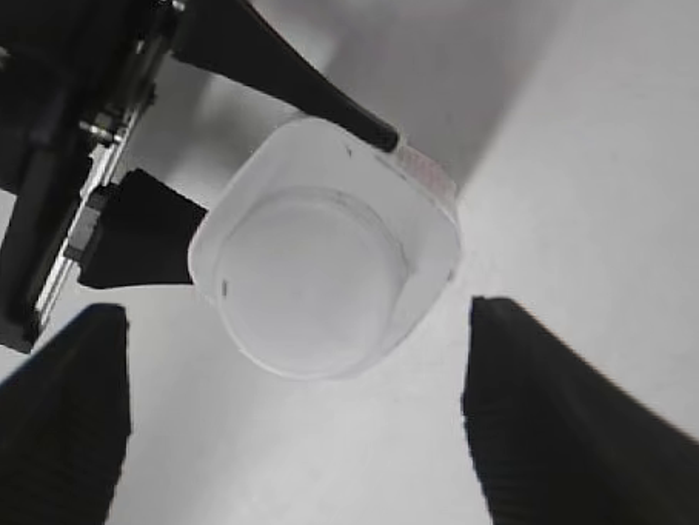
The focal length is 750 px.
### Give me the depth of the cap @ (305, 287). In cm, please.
Somewhere near 15.4 cm.

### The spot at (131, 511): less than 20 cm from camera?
no

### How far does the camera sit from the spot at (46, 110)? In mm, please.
Maybe 172 mm.

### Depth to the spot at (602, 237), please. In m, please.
Close to 0.269 m.

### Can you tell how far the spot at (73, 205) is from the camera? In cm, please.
21.4 cm.

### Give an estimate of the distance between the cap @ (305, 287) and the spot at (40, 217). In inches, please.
Around 3.5 in, point to point.

